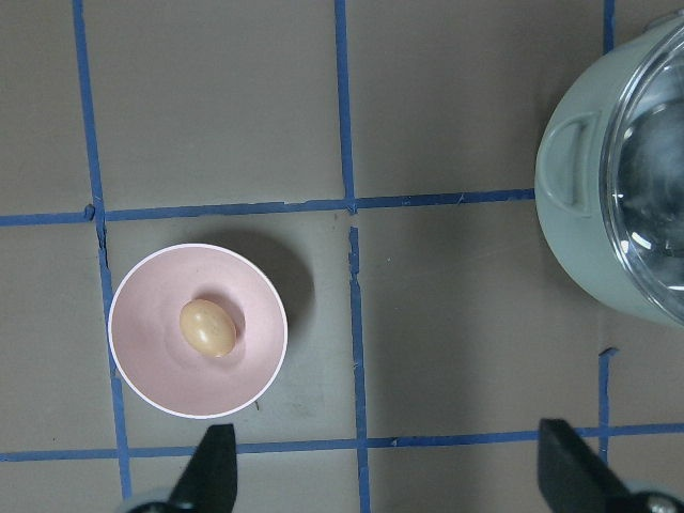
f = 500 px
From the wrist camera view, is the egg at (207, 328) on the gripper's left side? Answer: Yes.
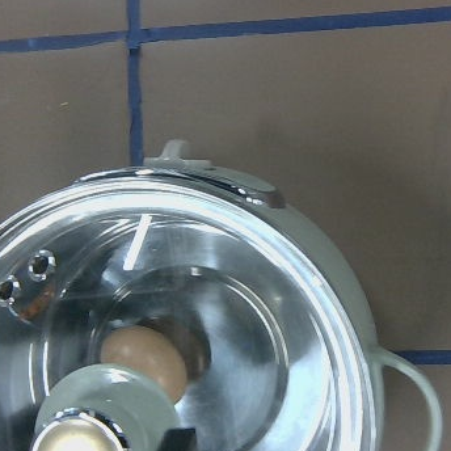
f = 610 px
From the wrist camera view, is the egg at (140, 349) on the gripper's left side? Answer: Yes.
